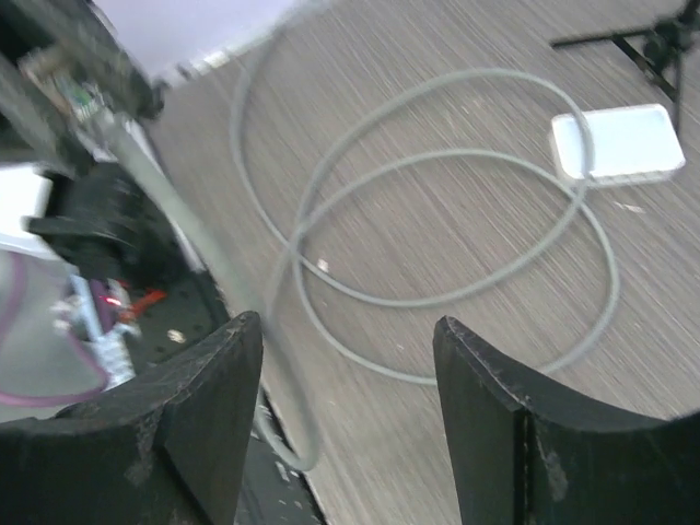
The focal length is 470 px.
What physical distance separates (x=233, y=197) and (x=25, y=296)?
0.238 m

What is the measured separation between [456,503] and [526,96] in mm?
399

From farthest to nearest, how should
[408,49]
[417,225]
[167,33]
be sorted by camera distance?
[167,33] > [408,49] > [417,225]

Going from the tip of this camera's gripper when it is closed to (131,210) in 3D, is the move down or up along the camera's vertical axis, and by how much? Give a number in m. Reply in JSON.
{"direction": "up", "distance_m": 0.060}

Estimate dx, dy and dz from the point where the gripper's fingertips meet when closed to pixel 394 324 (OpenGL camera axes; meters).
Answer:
(0.041, -0.036, -0.276)

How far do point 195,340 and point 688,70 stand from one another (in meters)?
0.562

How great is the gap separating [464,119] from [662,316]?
0.264 metres

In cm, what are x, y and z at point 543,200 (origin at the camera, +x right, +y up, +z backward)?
(18.4, 5.9, -44.9)

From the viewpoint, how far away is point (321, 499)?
0.378 m

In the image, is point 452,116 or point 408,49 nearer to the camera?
point 452,116

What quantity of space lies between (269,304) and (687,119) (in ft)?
1.463

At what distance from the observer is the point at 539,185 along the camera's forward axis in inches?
17.92

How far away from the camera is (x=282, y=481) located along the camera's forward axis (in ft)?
1.269

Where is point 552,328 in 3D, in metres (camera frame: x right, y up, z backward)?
(0.174, -0.057, -0.402)

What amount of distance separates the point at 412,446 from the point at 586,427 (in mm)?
348

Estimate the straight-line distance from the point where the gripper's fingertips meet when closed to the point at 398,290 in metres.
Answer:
0.291

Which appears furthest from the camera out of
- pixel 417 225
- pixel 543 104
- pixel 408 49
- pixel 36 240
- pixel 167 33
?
pixel 167 33

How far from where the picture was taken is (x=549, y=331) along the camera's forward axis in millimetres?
401

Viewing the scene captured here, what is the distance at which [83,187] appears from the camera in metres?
0.357

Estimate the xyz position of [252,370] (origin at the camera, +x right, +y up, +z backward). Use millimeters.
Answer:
(-28, -31, -134)

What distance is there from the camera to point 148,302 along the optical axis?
457 millimetres

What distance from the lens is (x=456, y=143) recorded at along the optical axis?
48.6 centimetres

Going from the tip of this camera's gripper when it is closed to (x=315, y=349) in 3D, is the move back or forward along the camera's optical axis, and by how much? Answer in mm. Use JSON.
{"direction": "forward", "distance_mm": 277}

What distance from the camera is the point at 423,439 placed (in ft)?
1.258

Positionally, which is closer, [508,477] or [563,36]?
[508,477]

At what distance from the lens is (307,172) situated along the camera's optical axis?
50.0 cm
